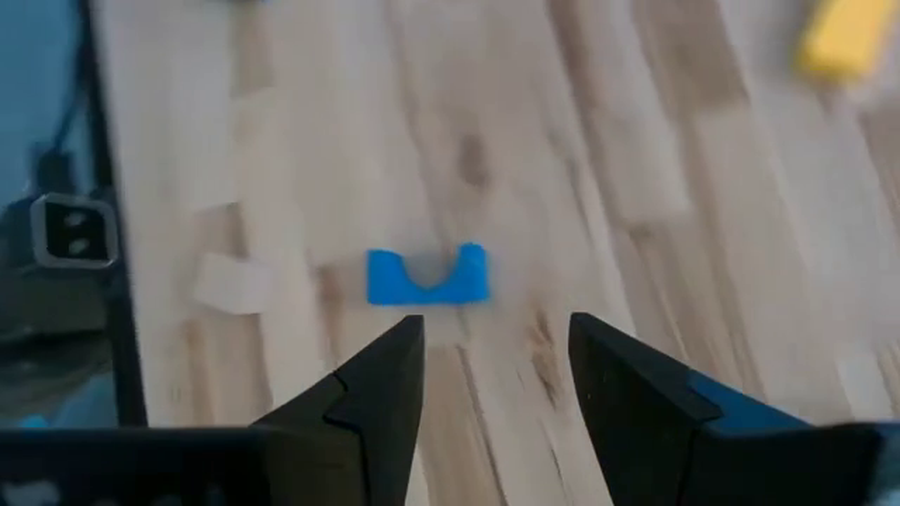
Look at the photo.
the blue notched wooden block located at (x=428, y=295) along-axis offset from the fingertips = 14 centimeters
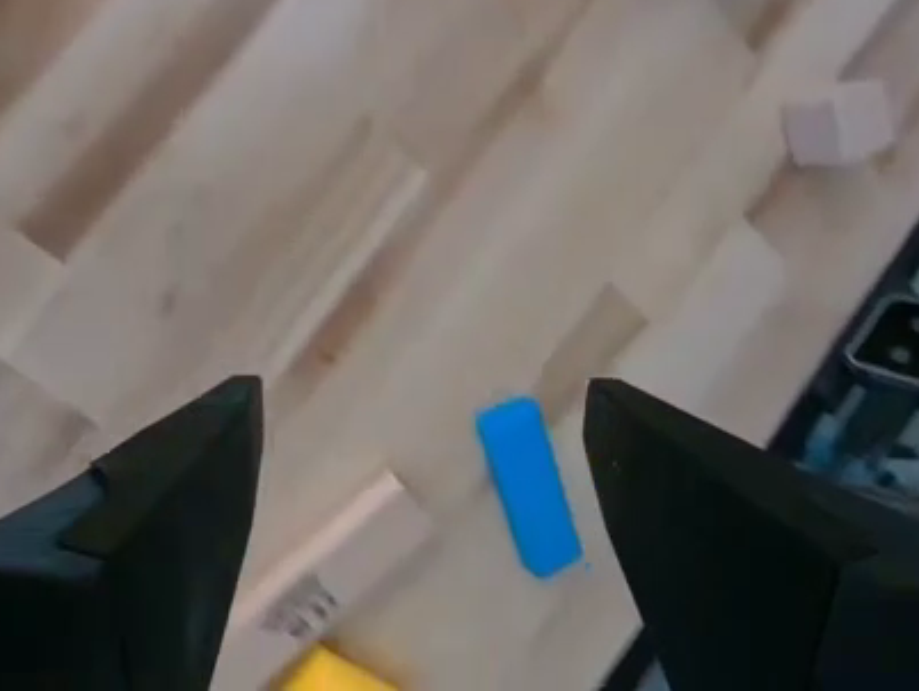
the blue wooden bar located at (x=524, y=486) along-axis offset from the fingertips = 17 centimeters
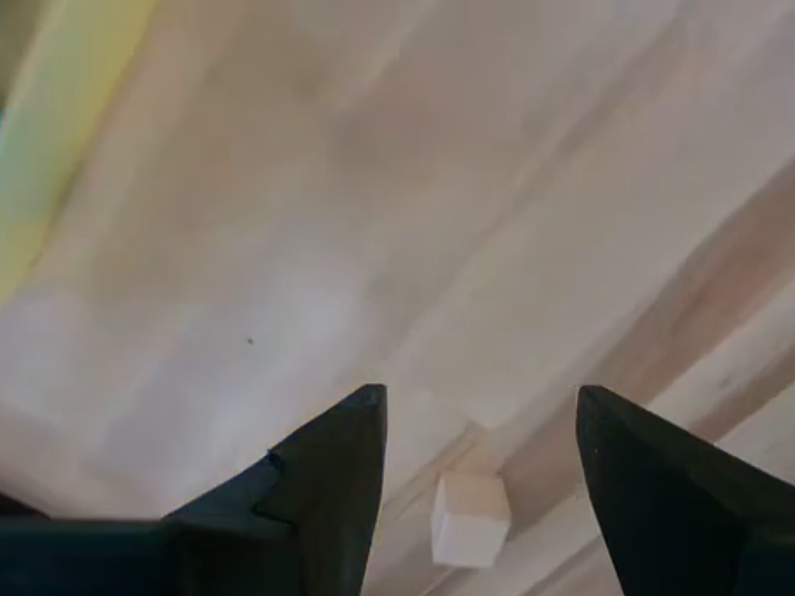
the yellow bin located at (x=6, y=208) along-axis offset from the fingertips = 6 centimeters
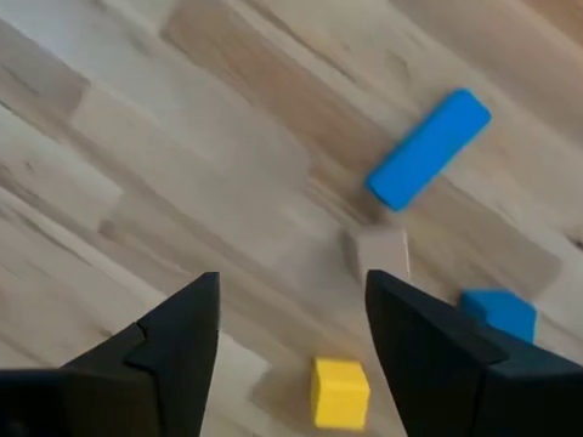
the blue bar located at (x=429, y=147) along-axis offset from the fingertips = 13 centimeters
